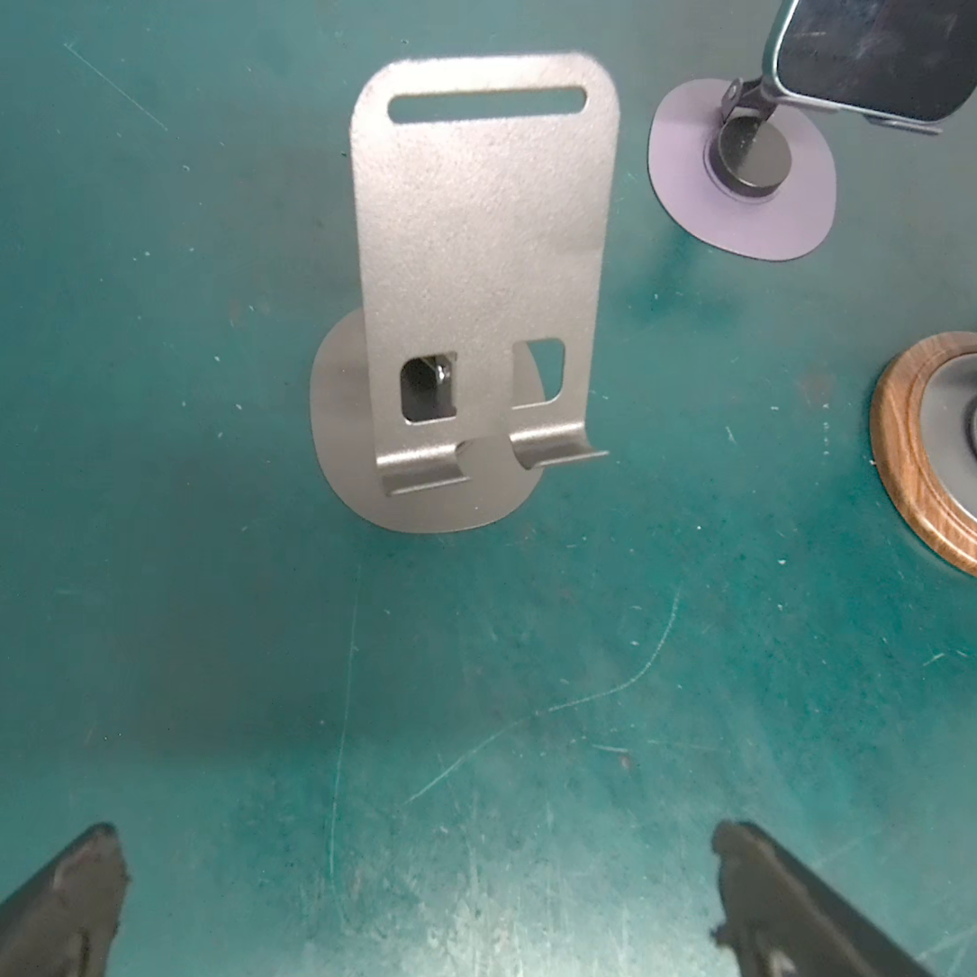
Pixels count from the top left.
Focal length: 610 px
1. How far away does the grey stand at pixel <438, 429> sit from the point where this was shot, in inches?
6.0 in.
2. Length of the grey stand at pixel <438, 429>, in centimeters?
12.1 cm.
